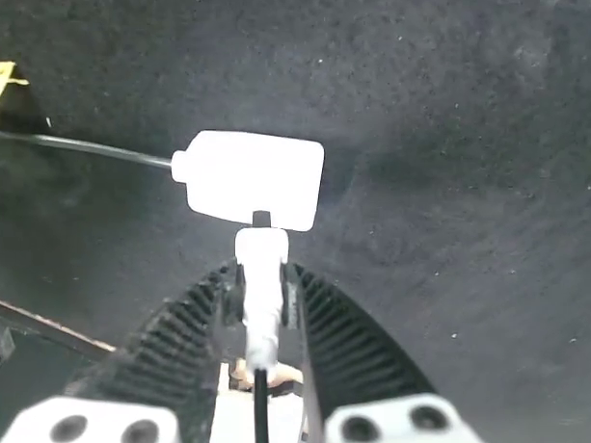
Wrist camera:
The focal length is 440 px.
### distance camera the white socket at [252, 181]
About 15.3 centimeters

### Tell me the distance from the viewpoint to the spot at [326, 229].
About 19.0 centimeters

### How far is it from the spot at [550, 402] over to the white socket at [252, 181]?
About 22.2 centimeters

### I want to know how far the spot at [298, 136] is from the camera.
About 16.3 centimeters

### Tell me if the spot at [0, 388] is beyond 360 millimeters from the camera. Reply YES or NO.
NO

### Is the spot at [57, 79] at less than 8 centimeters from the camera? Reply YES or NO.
NO

